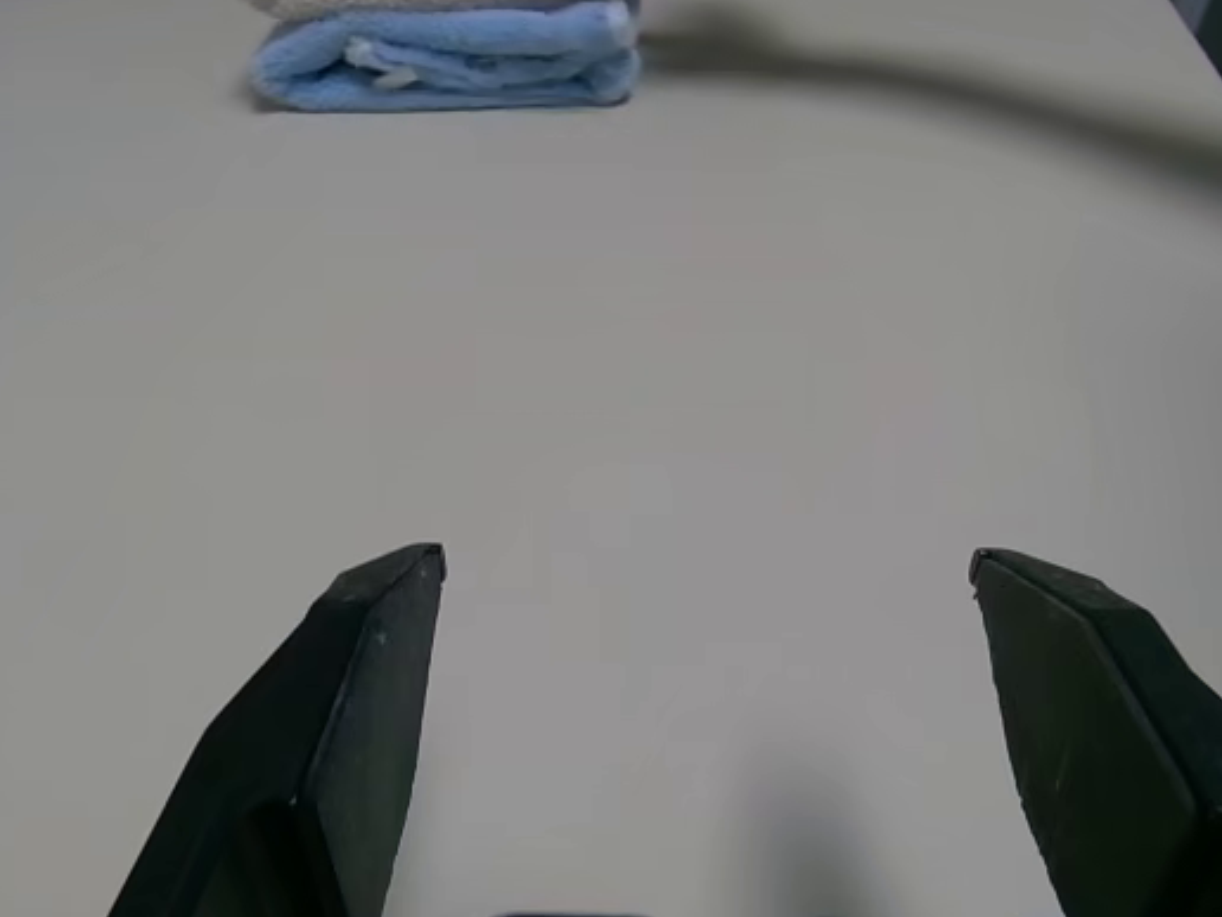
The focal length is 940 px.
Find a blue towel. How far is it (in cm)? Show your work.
Pixel: (361, 60)
Edge pixels: (254, 62), (635, 52)
Apparent span = sqrt((635 - 254)^2 + (62 - 52)^2) = 381 px
Real span: about 17.4 cm
Distance from the camera = focal length * real span / apparent span = 940 * 17.4 / 381 = 42.9 cm
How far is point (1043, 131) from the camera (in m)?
0.424
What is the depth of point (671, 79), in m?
0.469
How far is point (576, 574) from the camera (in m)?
0.216
